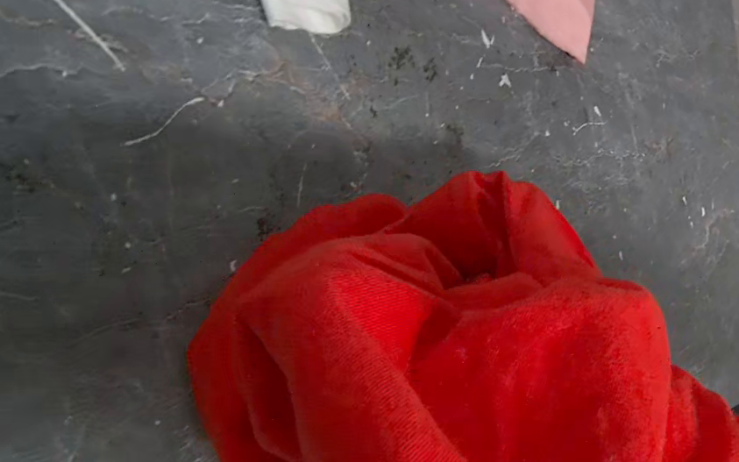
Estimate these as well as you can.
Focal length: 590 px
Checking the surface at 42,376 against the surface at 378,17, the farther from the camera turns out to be the surface at 378,17.
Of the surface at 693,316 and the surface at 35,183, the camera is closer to the surface at 35,183.
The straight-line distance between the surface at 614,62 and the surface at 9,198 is 41.5 cm.
